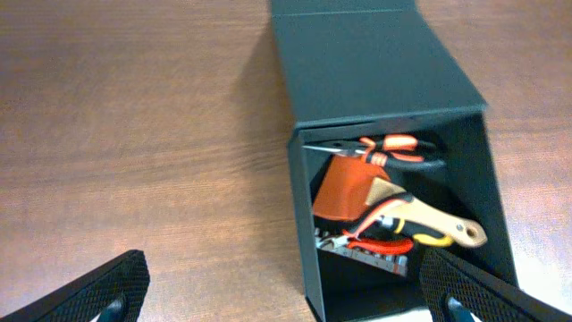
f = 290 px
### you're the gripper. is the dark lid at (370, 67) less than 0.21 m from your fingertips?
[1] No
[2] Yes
1

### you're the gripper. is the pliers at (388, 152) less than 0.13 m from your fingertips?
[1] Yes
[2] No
2

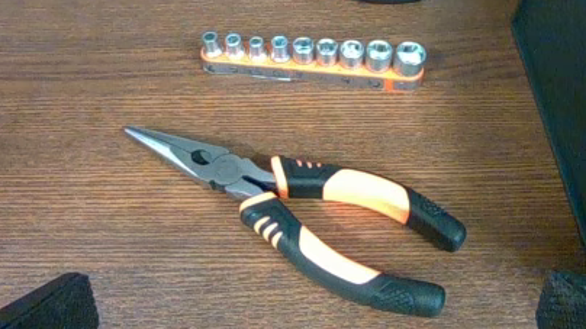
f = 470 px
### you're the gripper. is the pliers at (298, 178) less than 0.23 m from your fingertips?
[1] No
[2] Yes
2

